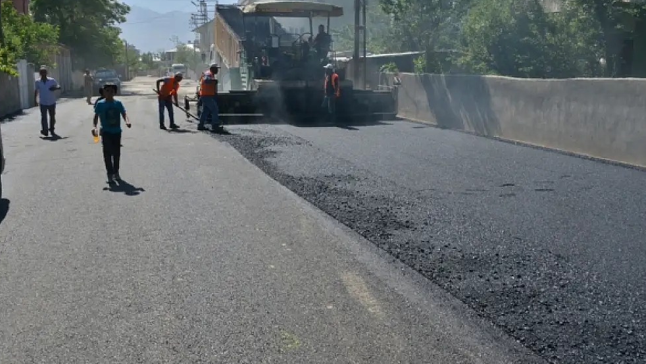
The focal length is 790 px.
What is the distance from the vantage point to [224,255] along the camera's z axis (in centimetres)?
690

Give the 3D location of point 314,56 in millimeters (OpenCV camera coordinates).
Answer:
(-246, -3749, 23471)

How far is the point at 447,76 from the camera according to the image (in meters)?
20.5

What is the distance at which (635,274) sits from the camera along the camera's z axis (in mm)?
6267

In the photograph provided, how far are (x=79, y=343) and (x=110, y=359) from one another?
366 mm

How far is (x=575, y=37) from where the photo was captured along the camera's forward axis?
24.0 metres

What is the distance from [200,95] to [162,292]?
1406 cm

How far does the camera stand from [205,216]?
28.2ft

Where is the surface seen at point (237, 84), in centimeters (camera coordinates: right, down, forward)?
(-279, -319, 2575)

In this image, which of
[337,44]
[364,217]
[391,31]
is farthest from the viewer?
[337,44]

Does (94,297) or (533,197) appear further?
(533,197)

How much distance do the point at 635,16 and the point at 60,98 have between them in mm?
33628

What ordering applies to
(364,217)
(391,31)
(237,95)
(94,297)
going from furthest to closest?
(391,31), (237,95), (364,217), (94,297)

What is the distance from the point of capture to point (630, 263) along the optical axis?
21.6 ft

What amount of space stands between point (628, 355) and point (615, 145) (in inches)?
360

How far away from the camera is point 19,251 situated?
7050 mm

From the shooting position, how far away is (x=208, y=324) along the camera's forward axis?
505cm

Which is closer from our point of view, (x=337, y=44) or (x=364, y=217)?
(x=364, y=217)

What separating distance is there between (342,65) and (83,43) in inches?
1514

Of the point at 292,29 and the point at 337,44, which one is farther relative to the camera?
the point at 337,44

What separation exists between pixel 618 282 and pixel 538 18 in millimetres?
19145

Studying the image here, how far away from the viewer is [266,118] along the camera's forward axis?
71.4 feet

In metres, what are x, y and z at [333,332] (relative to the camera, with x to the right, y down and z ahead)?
(0.07, 0.94, 4.93)
